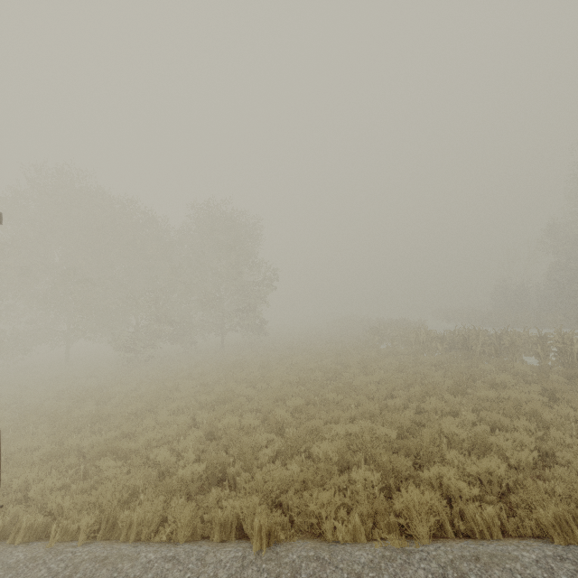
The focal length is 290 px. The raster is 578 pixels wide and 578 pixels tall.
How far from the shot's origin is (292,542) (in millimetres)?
4383

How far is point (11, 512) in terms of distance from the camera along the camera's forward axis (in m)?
5.46

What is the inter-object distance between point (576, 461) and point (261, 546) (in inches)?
255

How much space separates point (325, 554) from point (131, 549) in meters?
2.86

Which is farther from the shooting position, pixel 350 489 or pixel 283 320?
pixel 283 320

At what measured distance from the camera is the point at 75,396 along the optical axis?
13.6m

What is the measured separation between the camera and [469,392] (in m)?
10.7

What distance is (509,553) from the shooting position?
3.70m

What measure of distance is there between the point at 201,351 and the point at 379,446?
71.0 ft

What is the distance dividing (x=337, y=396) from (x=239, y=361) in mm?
10072

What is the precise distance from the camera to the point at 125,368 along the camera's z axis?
839 inches

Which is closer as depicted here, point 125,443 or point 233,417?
point 125,443

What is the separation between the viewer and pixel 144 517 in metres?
4.95

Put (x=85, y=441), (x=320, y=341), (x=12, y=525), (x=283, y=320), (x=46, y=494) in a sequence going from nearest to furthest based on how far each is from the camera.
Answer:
(x=12, y=525), (x=46, y=494), (x=85, y=441), (x=320, y=341), (x=283, y=320)

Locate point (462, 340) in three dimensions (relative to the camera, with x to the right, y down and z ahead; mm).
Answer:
(10142, 2977, 16859)

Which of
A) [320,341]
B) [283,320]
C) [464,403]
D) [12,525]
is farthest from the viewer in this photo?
[283,320]

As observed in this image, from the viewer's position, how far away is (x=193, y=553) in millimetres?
4082

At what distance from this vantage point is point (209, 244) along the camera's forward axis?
2645cm

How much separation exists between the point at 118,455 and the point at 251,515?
4.90m

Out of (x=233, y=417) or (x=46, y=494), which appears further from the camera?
(x=233, y=417)

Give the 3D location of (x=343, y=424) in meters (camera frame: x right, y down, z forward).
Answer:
(1.51, 3.76, 7.99)
